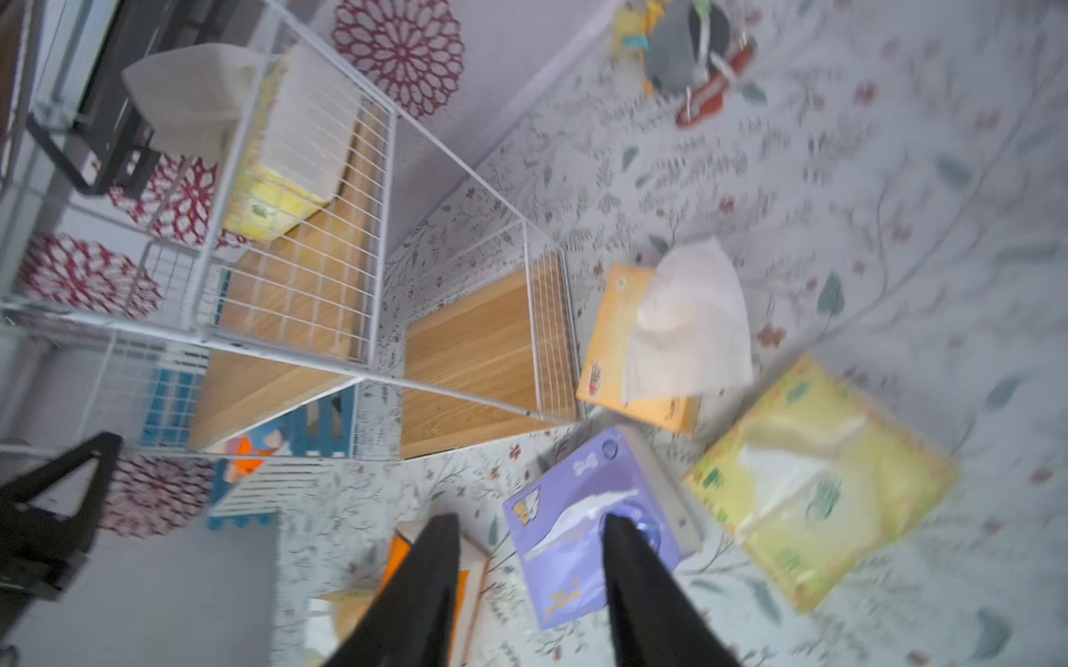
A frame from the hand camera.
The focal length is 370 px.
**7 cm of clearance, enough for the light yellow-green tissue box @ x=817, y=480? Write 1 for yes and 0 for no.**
0

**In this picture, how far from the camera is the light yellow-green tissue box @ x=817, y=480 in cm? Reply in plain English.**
Maybe 23.3 cm.

